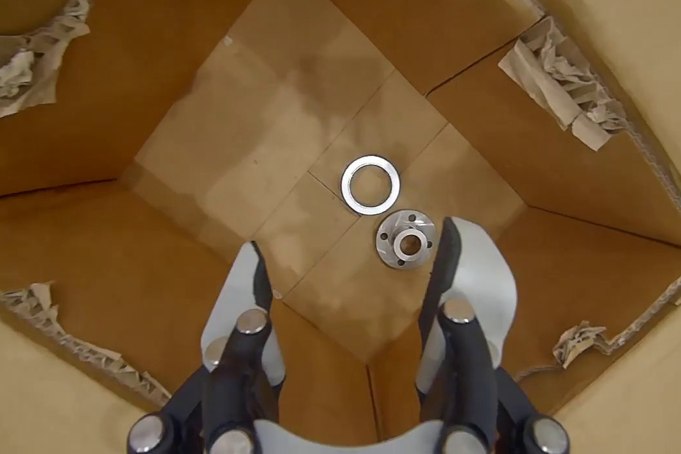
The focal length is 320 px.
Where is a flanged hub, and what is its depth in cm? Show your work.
Location: (407, 240)
Opposite edges: (397, 269), (412, 210)
Apparent size = √((412 - 397)² + (269 - 210)²) = 61 px
Real size ≈ 5.5 cm
Depth = focal length × real size / apparent size = 320 × 5.5 / 61 = 28.9 cm
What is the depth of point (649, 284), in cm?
15.7
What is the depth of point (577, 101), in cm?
13.0
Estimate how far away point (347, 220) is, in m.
0.281
